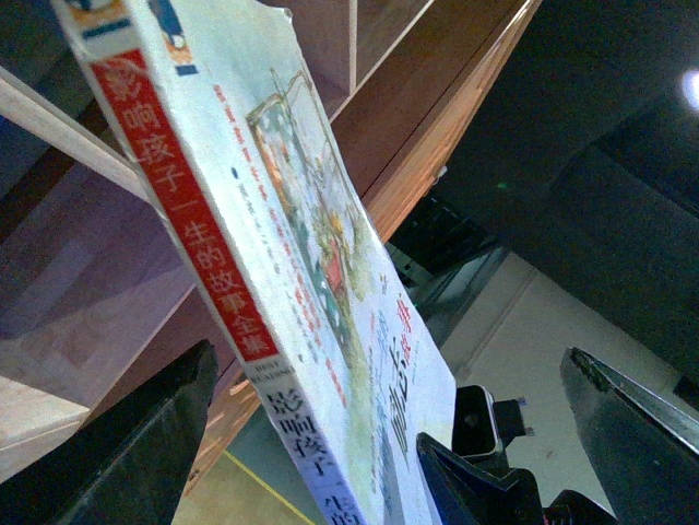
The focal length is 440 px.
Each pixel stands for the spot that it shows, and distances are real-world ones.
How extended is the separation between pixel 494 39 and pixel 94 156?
0.90 m

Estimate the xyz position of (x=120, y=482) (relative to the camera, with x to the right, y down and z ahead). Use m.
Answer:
(-0.035, 0.033, 0.066)

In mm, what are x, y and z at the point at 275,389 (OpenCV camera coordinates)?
(-16, 27, 95)

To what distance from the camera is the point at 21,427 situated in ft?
1.74

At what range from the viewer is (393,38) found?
0.72 metres

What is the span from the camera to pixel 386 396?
172 millimetres

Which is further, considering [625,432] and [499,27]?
[499,27]

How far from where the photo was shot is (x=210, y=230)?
83mm

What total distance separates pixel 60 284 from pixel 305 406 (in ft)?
2.46

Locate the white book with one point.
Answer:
(285, 219)

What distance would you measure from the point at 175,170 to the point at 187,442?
53 millimetres

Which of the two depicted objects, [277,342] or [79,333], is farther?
[79,333]

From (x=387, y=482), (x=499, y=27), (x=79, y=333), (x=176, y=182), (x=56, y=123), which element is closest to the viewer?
(x=176, y=182)

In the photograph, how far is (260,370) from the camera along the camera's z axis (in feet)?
0.31

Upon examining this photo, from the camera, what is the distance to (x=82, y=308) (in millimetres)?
689

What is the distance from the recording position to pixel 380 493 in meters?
0.13

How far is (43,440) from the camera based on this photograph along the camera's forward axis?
581 millimetres

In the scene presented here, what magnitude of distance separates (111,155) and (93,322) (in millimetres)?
430
